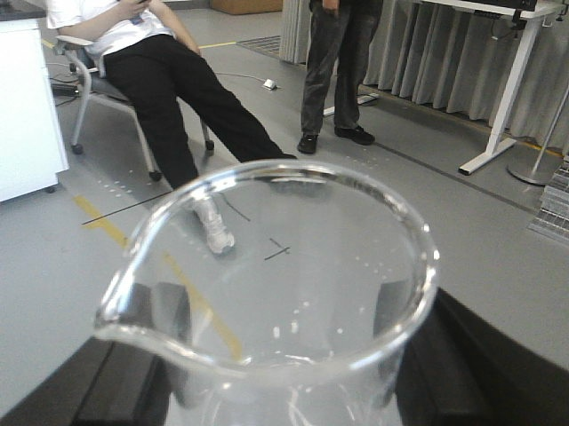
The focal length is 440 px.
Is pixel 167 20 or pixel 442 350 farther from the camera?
pixel 167 20

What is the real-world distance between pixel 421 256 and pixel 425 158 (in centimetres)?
259.6

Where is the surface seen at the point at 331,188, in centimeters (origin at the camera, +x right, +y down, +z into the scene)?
(1.3, -0.3, 12.0)

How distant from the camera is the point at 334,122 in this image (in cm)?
269.4

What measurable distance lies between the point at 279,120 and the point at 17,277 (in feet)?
5.988

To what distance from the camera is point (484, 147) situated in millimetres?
2729

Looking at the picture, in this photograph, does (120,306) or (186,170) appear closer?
(120,306)

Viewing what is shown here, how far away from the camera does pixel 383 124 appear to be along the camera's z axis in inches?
116.81

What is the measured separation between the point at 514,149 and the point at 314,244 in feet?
9.907

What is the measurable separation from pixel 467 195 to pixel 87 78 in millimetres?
1913

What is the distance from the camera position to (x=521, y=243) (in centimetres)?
191.7

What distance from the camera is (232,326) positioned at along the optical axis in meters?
0.130

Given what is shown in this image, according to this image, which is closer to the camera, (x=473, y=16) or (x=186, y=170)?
(x=186, y=170)

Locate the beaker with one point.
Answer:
(284, 257)

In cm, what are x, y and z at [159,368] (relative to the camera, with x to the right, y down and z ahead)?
(-2.6, 3.5, 9.1)

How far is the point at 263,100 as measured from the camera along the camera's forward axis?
10.573 ft

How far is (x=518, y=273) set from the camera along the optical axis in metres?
1.742

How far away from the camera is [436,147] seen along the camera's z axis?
2.700 meters
